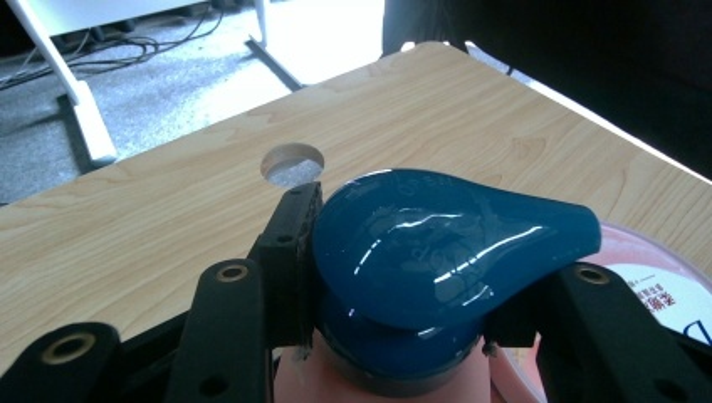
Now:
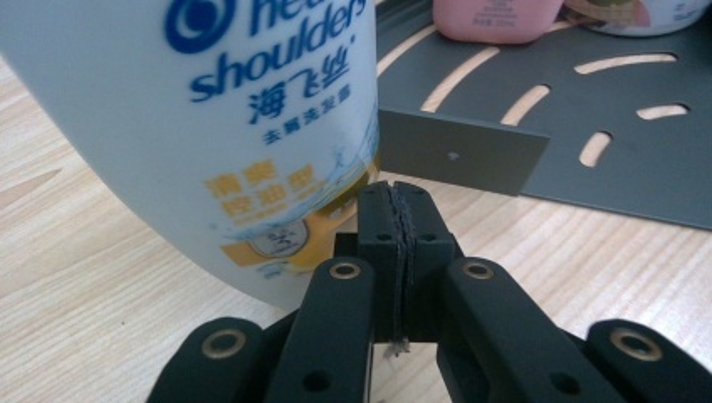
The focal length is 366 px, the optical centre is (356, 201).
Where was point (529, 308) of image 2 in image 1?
on the gripper
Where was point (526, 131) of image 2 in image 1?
out of view
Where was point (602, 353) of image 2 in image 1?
on the gripper
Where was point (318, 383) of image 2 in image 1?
on the gripper
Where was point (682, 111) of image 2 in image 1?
out of view
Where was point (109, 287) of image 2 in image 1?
out of view
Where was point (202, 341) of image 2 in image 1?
on the gripper
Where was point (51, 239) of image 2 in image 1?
out of view
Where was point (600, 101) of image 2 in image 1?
out of view
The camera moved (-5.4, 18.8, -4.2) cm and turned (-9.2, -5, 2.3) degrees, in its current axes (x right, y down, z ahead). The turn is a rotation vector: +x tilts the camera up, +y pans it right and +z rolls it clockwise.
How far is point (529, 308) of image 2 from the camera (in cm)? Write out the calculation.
Same point in image 1: it moves with the camera, so can't triangulate
Estimated depth ≈ 6.3 cm
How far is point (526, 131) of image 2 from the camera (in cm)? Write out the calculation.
Same point in image 1: out of view, so can't triangulate
Estimated depth ≈ 13.2 cm
